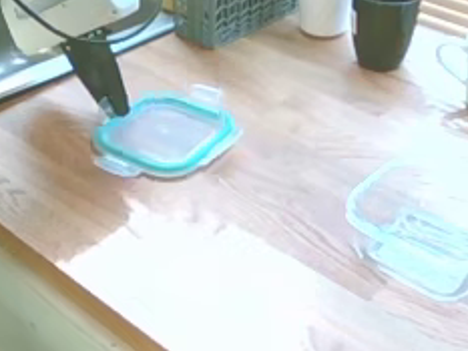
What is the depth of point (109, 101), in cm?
87.9
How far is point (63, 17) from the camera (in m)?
0.837
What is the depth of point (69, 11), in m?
0.825
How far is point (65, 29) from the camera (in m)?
0.844
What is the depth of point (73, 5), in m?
0.816
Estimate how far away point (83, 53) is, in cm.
86.5
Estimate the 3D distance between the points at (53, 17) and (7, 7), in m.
0.080
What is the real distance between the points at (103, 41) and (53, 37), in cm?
6.2
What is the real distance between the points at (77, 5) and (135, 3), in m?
0.065
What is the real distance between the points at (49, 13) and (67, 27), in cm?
2.9
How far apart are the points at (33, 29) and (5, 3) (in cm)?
4.8
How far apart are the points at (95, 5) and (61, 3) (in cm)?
5.5
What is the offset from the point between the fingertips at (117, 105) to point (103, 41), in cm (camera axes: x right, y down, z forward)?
-1.1, -7.0, -3.2
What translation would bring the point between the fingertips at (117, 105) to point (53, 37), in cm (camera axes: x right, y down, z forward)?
-6.9, -7.6, -1.3
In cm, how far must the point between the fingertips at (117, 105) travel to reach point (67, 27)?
10.5
